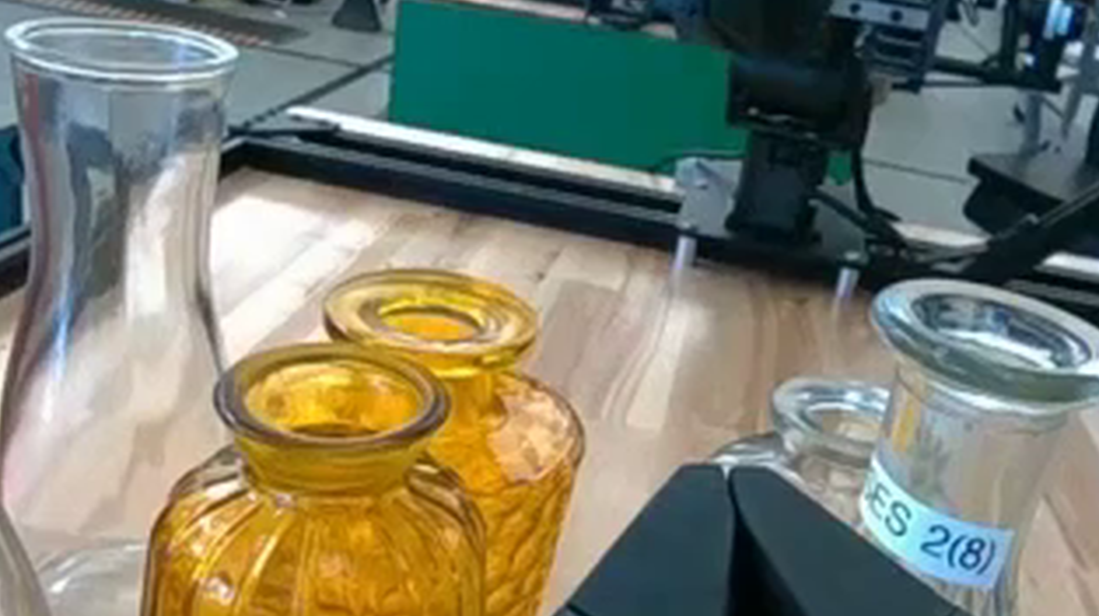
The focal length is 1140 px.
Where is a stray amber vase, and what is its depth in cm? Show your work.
Position in the image: (442, 316)
Edge pixels: (406, 269), (548, 574)
Apparent span = sqrt((548 - 406)^2 + (574 - 269)^2) = 336 px
Actual span ≈ 7.3 cm
Depth = focal length * actual span / apparent span = 1140 * 7.3 / 336 = 24.8 cm
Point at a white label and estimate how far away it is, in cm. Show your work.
Position in the image: (943, 544)
Edge pixels: (863, 496), (1000, 572)
Apparent span = sqrt((1000 - 863)^2 + (572 - 496)^2) = 157 px
Actual span ≈ 2.1 cm
Depth = focal length * actual span / apparent span = 1140 * 2.1 / 157 = 15.2 cm
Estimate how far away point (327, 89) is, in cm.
409.5
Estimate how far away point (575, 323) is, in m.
0.624
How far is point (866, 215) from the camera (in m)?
0.791
